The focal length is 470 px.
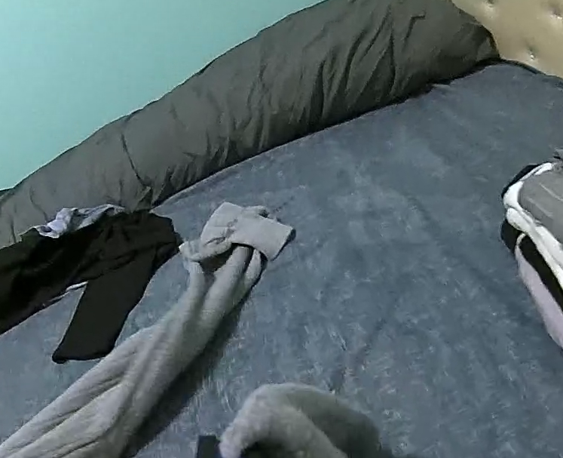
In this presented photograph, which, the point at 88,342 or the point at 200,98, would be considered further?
the point at 200,98

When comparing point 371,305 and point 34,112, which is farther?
point 34,112

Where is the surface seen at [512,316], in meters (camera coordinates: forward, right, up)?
(0.420, 0.235, -0.076)

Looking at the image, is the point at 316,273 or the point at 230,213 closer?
the point at 316,273

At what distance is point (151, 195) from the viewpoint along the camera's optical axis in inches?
35.68

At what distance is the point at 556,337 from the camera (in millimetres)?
370

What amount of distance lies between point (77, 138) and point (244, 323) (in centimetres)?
88.2

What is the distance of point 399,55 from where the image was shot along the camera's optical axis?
2.768 feet

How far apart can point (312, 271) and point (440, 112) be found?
424 millimetres

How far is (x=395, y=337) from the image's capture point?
45.8 cm

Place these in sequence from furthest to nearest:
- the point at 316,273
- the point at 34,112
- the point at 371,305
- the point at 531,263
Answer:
1. the point at 34,112
2. the point at 316,273
3. the point at 371,305
4. the point at 531,263

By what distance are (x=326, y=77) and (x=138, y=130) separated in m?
0.409

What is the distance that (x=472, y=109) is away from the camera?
763 mm

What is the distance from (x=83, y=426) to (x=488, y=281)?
0.475 m

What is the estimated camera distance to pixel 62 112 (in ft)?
3.730

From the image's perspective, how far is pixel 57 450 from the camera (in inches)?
16.25

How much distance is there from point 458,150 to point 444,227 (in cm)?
18.7

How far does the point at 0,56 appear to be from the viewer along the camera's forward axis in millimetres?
1025

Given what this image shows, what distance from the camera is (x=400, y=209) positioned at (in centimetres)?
63.7

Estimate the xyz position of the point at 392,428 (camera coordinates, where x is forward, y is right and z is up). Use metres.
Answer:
(0.371, 0.102, -0.170)

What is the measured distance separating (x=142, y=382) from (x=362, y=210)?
0.386m

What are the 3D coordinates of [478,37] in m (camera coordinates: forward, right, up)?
(0.823, 0.401, 0.403)

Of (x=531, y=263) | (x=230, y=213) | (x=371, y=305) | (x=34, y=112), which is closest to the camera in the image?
(x=531, y=263)
